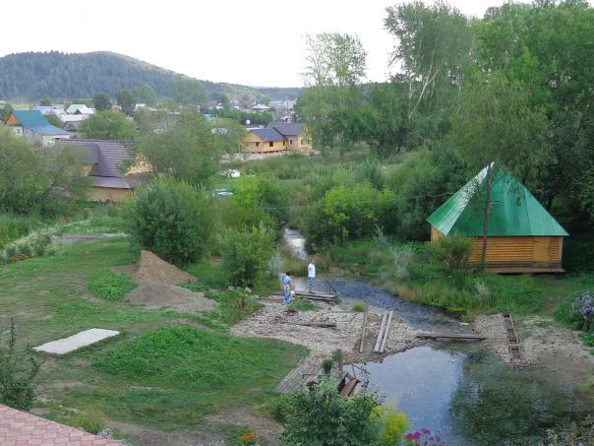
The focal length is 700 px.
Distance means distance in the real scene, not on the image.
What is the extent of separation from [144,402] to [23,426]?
2684 mm

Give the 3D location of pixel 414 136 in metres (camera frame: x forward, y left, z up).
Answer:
(44.40, -7.39, 5.33)

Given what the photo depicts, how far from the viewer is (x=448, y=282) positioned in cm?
2117

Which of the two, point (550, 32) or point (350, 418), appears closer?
point (350, 418)

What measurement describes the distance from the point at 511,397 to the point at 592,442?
3.28 m

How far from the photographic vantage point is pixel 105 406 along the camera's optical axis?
11.9 metres

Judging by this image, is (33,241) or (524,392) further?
(33,241)

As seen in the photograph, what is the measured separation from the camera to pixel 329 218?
28227 mm

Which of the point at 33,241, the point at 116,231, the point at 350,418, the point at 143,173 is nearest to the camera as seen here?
the point at 350,418

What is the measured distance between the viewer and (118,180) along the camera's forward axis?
42961 mm

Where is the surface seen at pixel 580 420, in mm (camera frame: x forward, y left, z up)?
(11883, -5043, -3501)

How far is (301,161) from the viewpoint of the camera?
52.9 m

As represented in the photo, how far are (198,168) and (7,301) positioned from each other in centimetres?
1727

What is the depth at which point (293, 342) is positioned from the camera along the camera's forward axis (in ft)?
54.2

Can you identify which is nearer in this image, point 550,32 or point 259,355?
point 259,355

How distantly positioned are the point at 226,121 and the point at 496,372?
39831mm

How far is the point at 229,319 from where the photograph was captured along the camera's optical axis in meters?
18.3

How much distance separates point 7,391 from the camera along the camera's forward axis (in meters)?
10.9

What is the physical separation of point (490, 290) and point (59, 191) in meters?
25.2

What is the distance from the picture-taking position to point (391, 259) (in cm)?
2420

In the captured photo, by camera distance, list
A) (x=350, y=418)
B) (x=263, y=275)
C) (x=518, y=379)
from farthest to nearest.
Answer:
(x=263, y=275) → (x=518, y=379) → (x=350, y=418)

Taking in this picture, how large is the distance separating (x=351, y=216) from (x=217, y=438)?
18531mm

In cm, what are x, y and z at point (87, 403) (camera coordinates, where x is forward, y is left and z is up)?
(1193, 355, -307)
